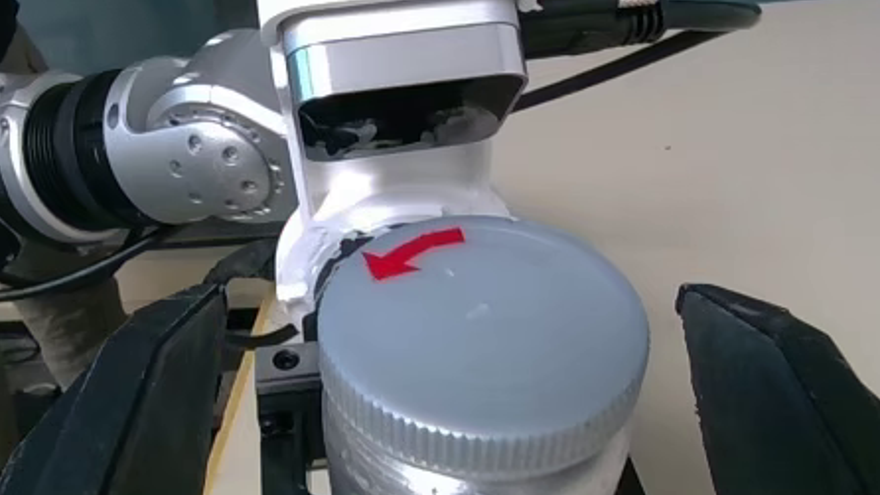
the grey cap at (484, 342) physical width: 4.7 centimeters
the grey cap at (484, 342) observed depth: 11.2 centimeters
